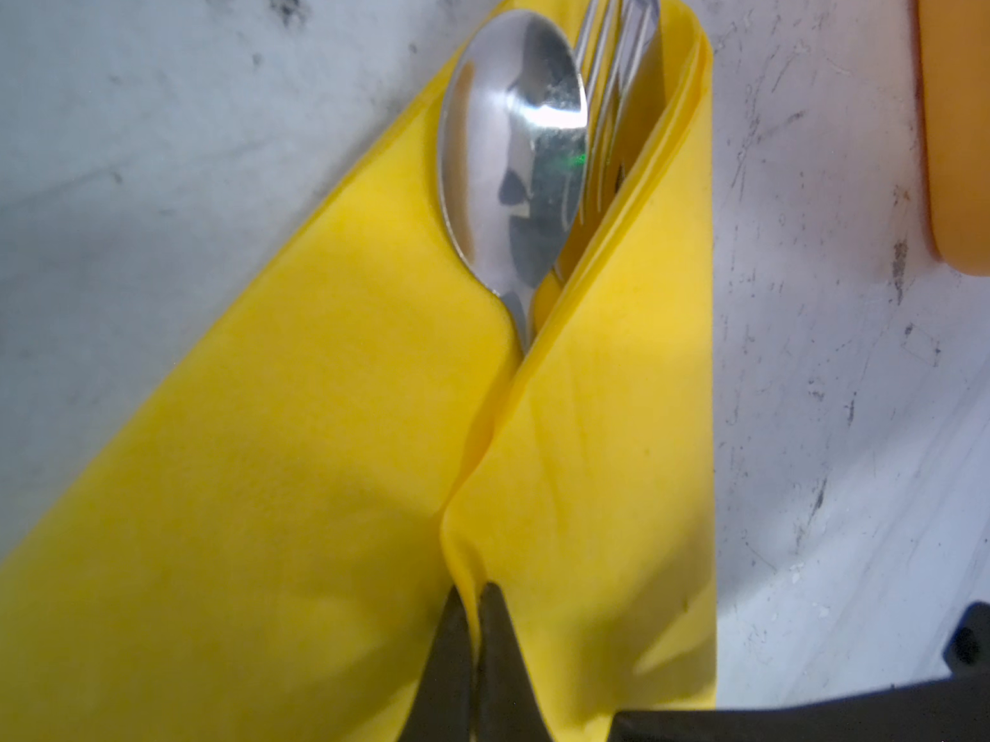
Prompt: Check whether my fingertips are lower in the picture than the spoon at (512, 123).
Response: Yes.

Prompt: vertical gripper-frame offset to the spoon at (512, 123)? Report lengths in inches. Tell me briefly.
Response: Offset is 3.5 inches up.

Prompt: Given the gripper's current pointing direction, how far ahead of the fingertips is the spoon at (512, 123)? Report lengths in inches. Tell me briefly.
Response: Roughly 1.1 inches.

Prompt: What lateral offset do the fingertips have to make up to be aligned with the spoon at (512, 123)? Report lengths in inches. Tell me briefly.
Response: Roughly 0.3 inches right for the spoon at (512, 123).

